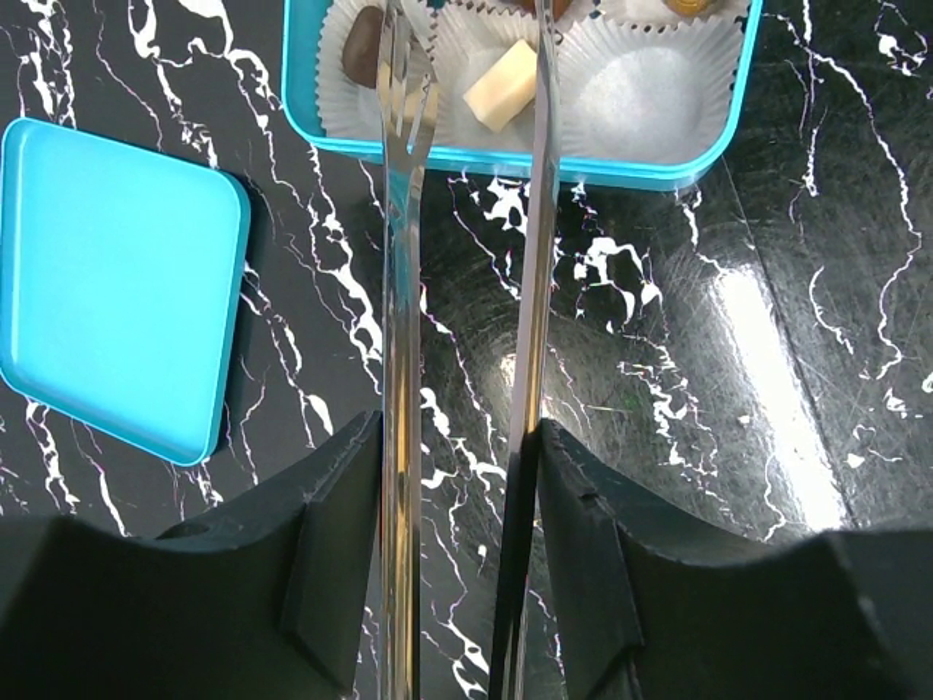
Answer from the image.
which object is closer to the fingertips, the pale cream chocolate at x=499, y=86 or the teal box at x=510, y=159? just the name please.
the teal box
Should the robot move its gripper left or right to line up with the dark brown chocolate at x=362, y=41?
left
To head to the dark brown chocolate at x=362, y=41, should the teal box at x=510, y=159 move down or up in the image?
up
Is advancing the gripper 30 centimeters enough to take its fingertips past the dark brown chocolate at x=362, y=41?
yes
